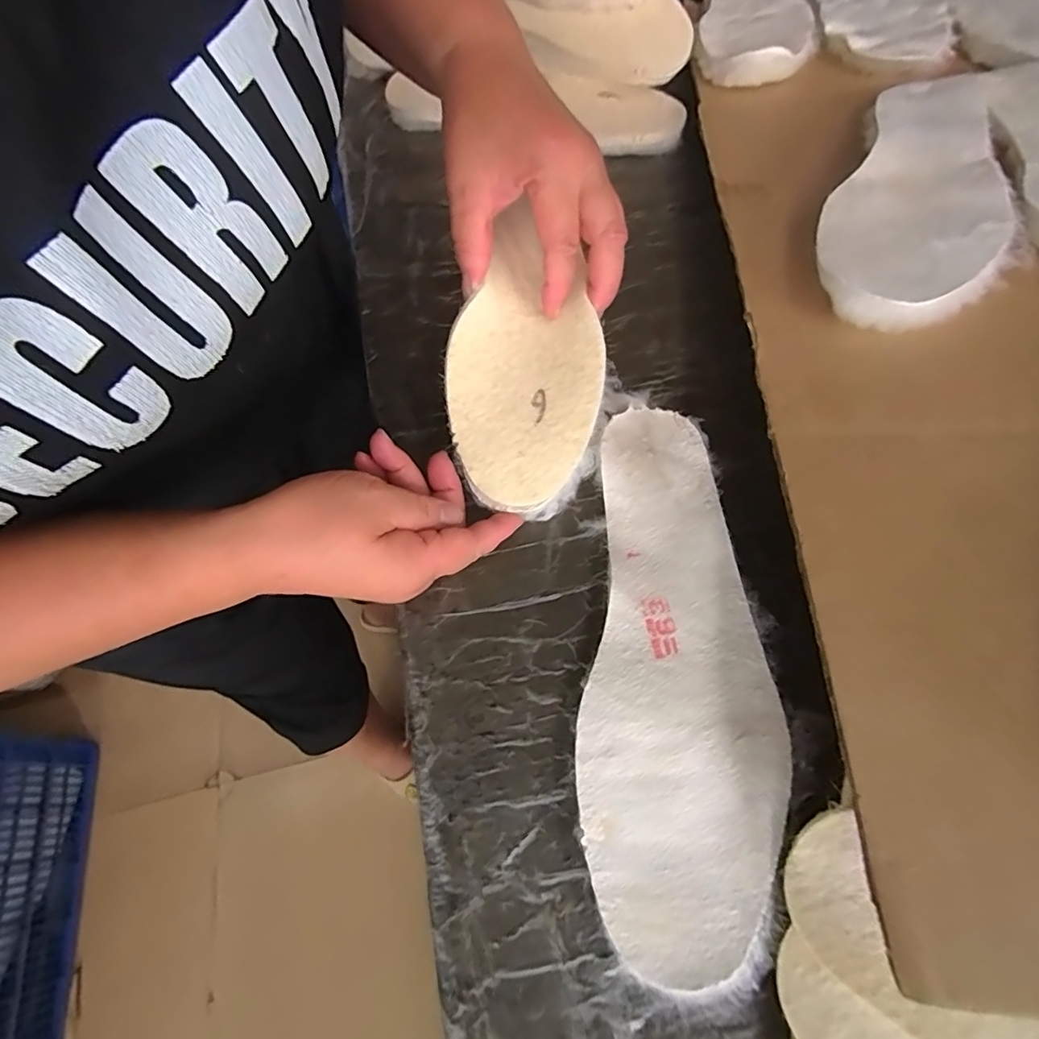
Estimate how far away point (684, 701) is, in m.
0.260
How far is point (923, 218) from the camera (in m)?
0.320
